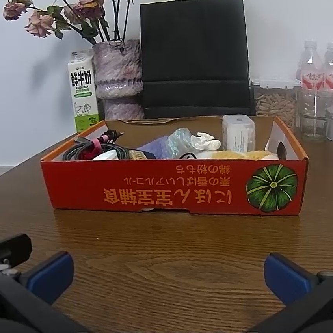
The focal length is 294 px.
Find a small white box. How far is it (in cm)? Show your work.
Position in the image: (238, 133)
Endpoints: (222, 134), (254, 134)
Span in pixels = 254 − 222 = 32 px
True span ≈ 4.8 cm
Depth = focal length × true span ÷ span in pixels = 294 × 4.8 ÷ 32 = 44.1 cm
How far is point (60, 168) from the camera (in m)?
0.353
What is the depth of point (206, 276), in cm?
25.2
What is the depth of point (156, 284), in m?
0.248
